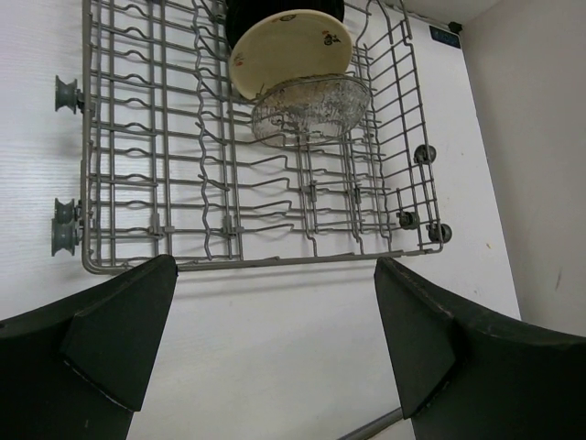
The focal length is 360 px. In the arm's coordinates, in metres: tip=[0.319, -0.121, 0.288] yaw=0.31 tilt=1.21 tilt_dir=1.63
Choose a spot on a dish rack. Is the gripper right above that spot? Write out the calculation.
Dish rack: pixel (165, 156)
Where the gripper would land: (138, 293)
Gap right in the image ~ 0.012 m
Gap up in the image ~ 0.154 m
Image right, in the arm's axes = (cos(yaw), sin(yaw)) = (cos(0.31), sin(0.31)) = (0.952, 0.305)
Image up, in the arm's axes = (-sin(yaw), cos(yaw)) = (-0.305, 0.952)
Move = gap right * image right + gap up * image up = 0.012 * (0.952, 0.305) + 0.154 * (-0.305, 0.952) = (-0.036, 0.150) m
Goal = tip + move = (0.319, -0.121) + (-0.036, 0.150) = (0.283, 0.029) m
Length of the move = sqrt((-0.036)**2 + 0.150**2) = 0.154 m
Lined up (within 0.02 m)? 0.154 >= 0.02, so no
